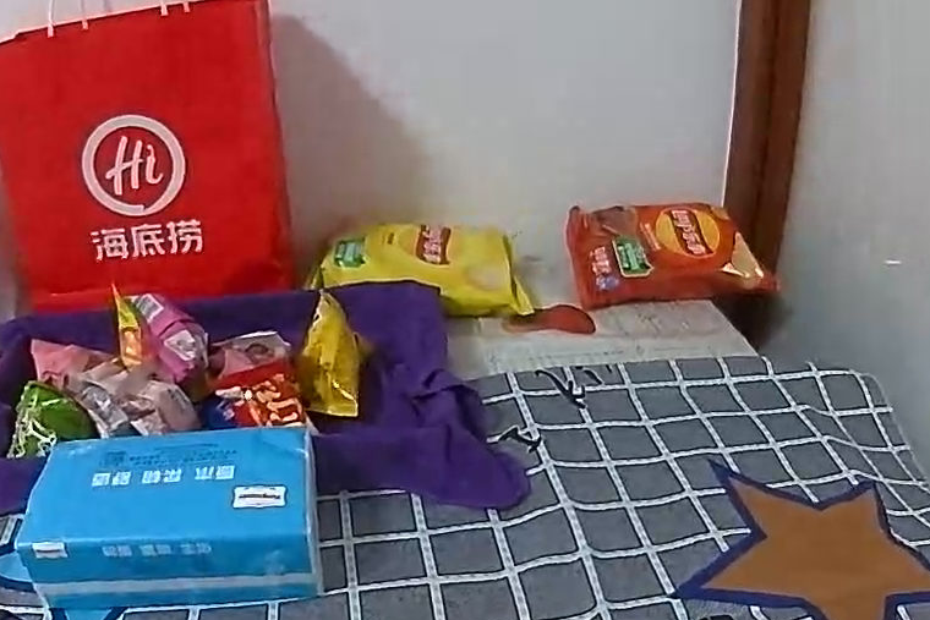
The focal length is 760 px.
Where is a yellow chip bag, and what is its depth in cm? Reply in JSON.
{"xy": [466, 262], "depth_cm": 63.7}
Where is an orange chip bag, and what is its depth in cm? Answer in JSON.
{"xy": [630, 251], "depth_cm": 64.2}
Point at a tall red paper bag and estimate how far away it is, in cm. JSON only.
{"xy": [133, 130], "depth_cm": 53.6}
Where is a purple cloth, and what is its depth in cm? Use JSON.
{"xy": [419, 433], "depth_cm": 44.0}
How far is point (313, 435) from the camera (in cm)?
43.9
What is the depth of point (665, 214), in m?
0.667
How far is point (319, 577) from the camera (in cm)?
38.2
